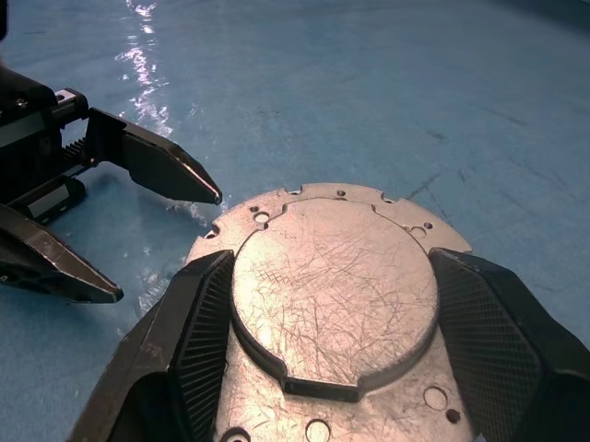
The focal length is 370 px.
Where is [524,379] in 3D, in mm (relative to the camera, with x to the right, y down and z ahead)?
(40, 28, 62)

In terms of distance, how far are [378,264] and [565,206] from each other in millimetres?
139

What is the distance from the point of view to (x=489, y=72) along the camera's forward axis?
0.923ft

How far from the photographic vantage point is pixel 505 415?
0.07m

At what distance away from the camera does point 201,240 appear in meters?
0.12

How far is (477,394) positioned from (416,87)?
0.23 metres

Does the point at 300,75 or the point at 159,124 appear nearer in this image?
the point at 159,124

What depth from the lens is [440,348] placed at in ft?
0.29

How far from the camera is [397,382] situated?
0.08 metres

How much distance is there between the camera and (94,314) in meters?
0.13

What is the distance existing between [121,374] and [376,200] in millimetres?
95

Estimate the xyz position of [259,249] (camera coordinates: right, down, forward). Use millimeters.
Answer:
(-9, 8, 105)

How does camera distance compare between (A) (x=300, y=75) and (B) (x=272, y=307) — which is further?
(A) (x=300, y=75)

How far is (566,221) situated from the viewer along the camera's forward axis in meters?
0.17

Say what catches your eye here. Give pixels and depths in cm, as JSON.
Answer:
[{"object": "lid", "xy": [334, 290], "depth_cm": 9.4}]

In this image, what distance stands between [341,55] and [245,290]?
0.26 m

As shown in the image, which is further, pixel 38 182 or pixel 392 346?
pixel 38 182

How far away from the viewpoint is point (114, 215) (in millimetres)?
169
